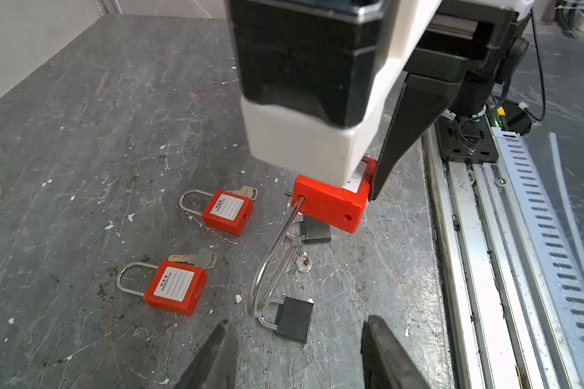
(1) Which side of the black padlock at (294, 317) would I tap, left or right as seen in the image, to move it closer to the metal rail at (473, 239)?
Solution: left
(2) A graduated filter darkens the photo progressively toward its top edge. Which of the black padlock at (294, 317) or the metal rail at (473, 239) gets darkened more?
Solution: the metal rail
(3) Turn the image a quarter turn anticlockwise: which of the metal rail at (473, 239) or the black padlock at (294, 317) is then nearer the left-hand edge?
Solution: the metal rail
